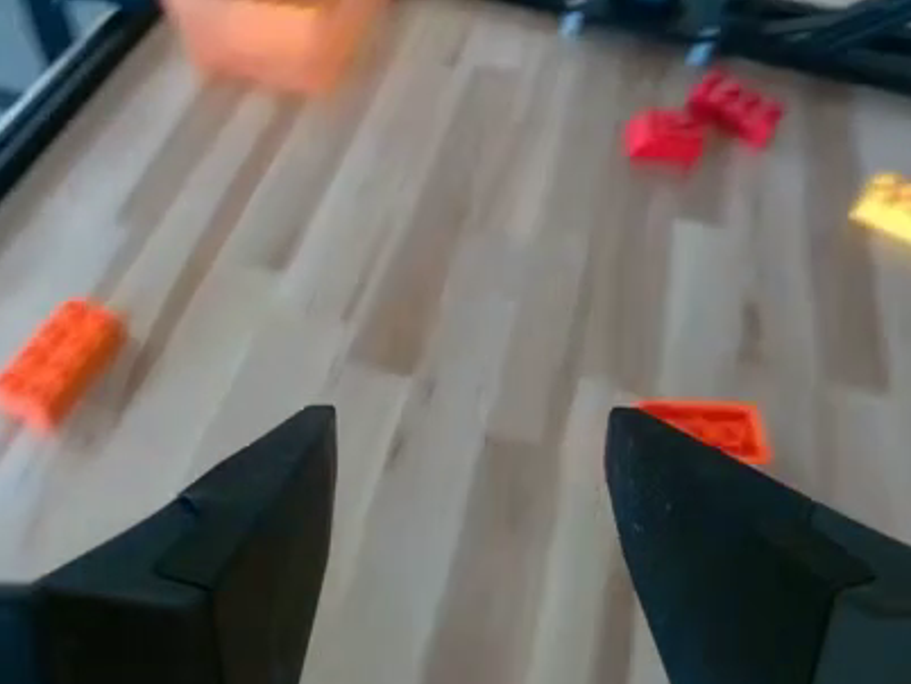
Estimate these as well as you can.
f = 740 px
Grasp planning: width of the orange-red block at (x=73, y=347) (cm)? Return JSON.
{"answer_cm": 3.5}
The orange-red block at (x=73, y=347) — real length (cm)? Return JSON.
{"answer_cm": 6.8}
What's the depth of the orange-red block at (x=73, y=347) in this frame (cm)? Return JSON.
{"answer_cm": 37.0}
